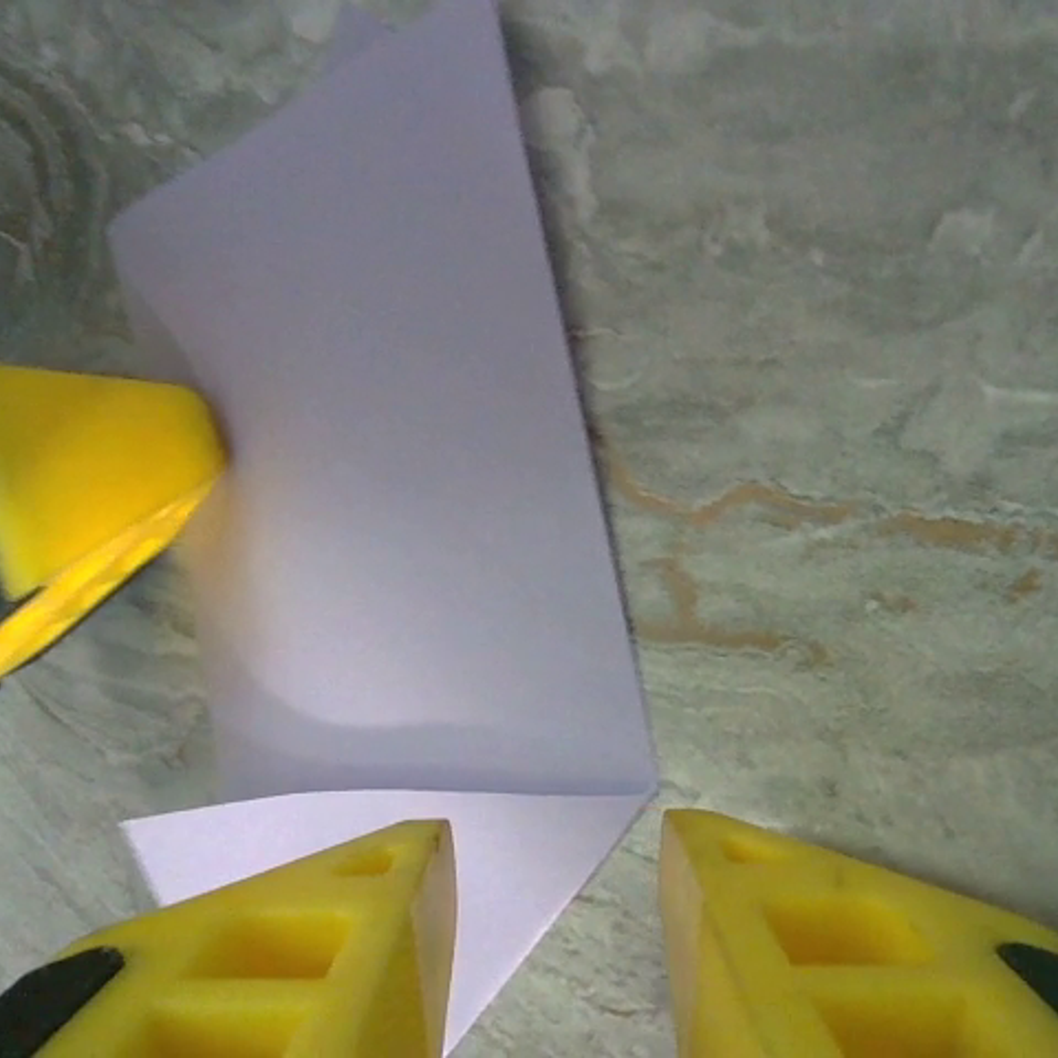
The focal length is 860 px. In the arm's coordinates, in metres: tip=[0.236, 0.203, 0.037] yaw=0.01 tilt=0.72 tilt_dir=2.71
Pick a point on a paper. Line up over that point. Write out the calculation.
Paper: at (417, 651)
Where the gripper would land: (661, 785)
Error right in the picture ≈ -0.042 m
Error up in the picture ≈ 0.010 m
Picture right, in the arm's axes = (cos(yaw), sin(yaw)) = (cos(0.01), sin(0.01)) = (1.000, 0.010)
Picture up, in the arm's axes = (-sin(yaw), cos(yaw)) = (-0.010, 1.000)
Move = error right × picture right + error up × picture up = -0.042 × (1.000, 0.010) + 0.010 × (-0.010, 1.000) = (-0.042, 0.010) m
New position = tip + move = (0.236, 0.203) + (-0.042, 0.010) = (0.194, 0.213) m
Distance to move = √((-0.042)² + 0.010²) = 0.043 m
Already lined up (within 0.02 m)? 0.043 ≥ 0.02, so no
